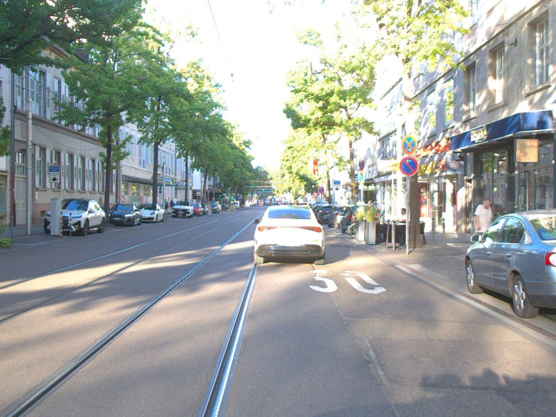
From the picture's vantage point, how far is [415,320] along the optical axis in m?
8.91

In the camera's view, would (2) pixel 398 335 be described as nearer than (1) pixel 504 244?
Yes

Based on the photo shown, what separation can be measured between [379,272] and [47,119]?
32.5 meters

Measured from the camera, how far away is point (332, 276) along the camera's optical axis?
14091mm

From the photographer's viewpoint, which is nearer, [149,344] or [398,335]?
[149,344]

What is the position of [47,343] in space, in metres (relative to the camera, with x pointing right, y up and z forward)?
(-2.59, -1.45, 7.51)

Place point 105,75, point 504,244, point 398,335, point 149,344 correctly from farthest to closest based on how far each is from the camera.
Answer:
point 105,75 > point 504,244 > point 398,335 > point 149,344

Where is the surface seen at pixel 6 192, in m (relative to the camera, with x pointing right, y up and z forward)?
(-14.50, 0.81, 35.65)

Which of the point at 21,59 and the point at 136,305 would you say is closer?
the point at 136,305

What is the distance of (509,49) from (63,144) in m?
31.0

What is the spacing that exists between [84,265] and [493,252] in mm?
10375

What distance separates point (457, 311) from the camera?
31.9 feet

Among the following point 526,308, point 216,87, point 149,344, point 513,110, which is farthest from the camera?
point 216,87

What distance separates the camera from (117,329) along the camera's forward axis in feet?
27.3

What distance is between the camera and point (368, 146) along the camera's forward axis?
61666 mm

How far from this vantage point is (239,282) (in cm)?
1303

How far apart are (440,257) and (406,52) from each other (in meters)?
7.72

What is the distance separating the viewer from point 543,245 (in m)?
9.35

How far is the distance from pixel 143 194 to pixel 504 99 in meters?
52.7

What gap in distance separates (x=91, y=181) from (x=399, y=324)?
46.2 metres

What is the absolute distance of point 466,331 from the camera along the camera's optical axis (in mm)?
8254

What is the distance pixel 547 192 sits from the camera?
21996 mm

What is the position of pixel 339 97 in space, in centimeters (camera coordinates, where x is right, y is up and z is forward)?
(364, 624, 3944)
